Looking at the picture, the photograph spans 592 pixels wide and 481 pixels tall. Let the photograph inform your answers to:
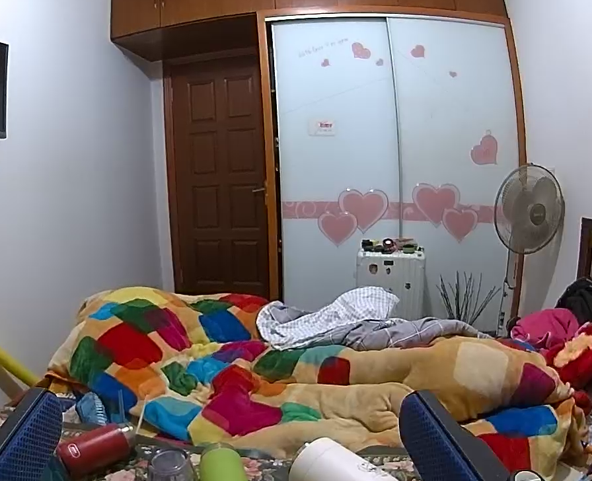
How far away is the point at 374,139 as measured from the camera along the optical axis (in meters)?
2.289

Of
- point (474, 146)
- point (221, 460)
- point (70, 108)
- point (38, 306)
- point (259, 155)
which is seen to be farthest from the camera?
point (259, 155)

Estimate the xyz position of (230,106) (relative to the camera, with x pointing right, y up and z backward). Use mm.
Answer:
(-465, 1023, -2970)

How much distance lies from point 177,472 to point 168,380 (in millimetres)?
551

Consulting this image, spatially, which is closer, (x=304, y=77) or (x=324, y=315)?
(x=324, y=315)

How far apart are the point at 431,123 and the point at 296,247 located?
3.585 ft

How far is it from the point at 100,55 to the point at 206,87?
3.065 feet

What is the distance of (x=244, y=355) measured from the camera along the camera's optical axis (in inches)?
41.78

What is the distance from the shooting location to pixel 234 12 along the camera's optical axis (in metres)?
2.221

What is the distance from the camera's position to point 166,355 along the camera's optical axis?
3.340ft

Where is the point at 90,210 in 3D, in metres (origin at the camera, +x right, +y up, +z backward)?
(-1.192, 0.197, -2.178)

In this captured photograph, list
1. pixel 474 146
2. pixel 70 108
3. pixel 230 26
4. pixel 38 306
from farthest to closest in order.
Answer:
pixel 230 26 > pixel 474 146 > pixel 70 108 > pixel 38 306

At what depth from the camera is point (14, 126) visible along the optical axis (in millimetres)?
1492

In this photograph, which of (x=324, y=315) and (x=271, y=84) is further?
(x=271, y=84)

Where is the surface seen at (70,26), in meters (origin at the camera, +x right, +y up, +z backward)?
(-1.219, 1.278, -1.856)

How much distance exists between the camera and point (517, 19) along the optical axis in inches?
75.97

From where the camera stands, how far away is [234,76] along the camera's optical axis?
2.930 metres

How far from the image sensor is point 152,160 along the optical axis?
304.8cm

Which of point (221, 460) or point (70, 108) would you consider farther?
point (70, 108)

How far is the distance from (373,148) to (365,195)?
273mm

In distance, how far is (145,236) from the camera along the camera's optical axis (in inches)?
115.21

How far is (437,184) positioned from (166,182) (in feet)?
6.628

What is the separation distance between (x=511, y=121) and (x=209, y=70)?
2.190 m
